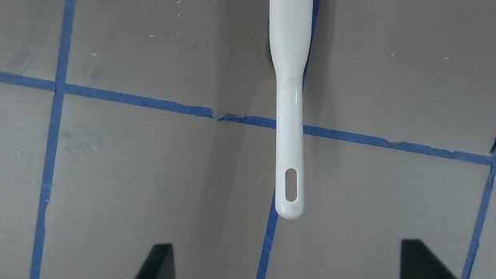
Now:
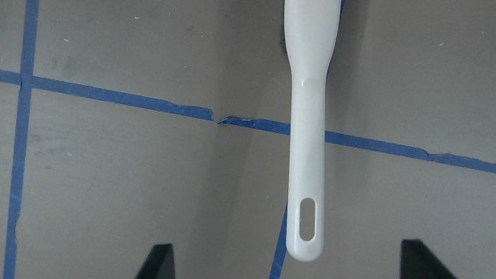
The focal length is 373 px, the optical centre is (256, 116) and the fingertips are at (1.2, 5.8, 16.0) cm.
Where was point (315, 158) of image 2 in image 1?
[296, 140]
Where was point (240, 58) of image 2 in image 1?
[234, 67]
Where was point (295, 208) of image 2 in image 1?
[281, 177]
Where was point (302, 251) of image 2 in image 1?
[288, 210]
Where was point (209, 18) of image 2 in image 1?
[209, 34]
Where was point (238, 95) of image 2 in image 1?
[233, 95]
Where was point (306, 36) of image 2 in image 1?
[287, 44]
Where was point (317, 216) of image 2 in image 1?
[298, 182]
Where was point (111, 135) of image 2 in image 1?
[129, 132]
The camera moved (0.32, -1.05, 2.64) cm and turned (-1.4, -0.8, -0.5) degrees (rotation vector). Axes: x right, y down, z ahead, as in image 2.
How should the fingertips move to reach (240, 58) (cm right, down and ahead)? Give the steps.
In image 1: (234, 67)
Lens distortion: small
Corrected for the turn = (234, 67) rotated by (1.4, 0.8, 0.5) degrees = (240, 58)
Shift in x = 240 - 240 = 0 px, too small to triangulate
Depth ~ 30.7 cm
Right of the camera = (x - centre x) * depth / focal length = (240 - 256) * 30.7 / 373 = -1.3 cm
Down from the camera = (y - centre y) * depth / focal length = (58 - 116) * 30.7 / 373 = -4.8 cm
Offset = (right, down, depth) - fingertips = (-1.3, -4.8, 30.7) - (1.2, 5.8, 16.0) = (-2.5, -10.6, 14.7) cm
Would the fingertips close on that exact spot? no
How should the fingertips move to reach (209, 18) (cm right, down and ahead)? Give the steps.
In image 1: (209, 34)
Lens distortion: small
Corrected for the turn = (209, 34) rotated by (1.4, 0.8, 0.5) degrees = (215, 24)
Shift in x = 215 - 209 = 6 px, too small to triangulate
Depth ~ 30.0 cm
Right of the camera = (x - centre x) * depth / focal length = (209 - 256) * 30.0 / 373 = -3.8 cm
Down from the camera = (y - centre y) * depth / focal length = (18 - 116) * 30.0 / 373 = -7.9 cm
Offset = (right, down, depth) - fingertips = (-3.8, -7.9, 30.0) - (1.2, 5.8, 16.0) = (-5.0, -13.7, 14.0) cm
Would the fingertips close on that exact spot? no
